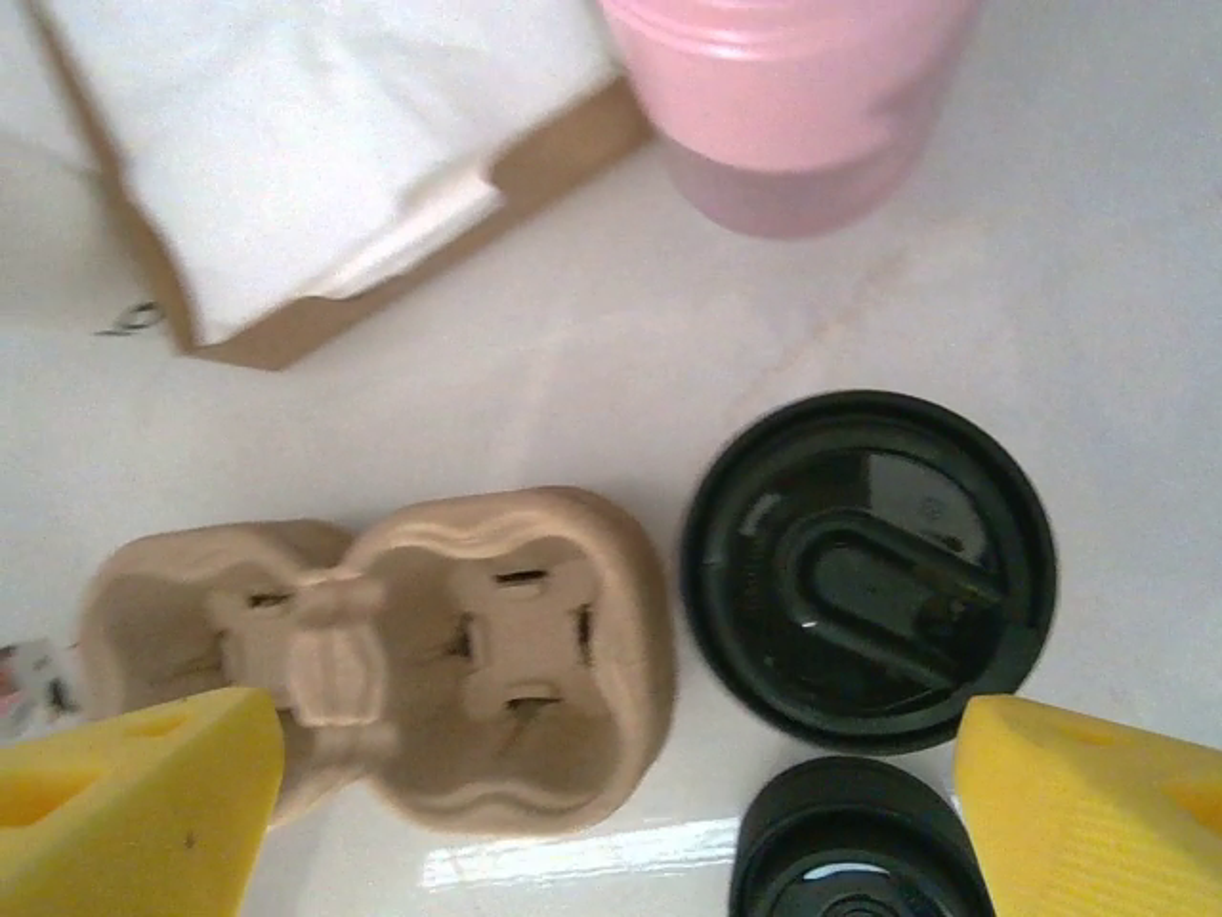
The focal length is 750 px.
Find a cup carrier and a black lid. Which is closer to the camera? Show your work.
Cup carrier: at (442, 652), depth: about 27.0 cm
Black lid: at (869, 562), depth: about 16.8 cm
Depths: 16.8 < 27.0
Closer: black lid
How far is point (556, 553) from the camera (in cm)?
25.7
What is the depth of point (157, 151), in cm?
30.7
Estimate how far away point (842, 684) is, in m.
0.173
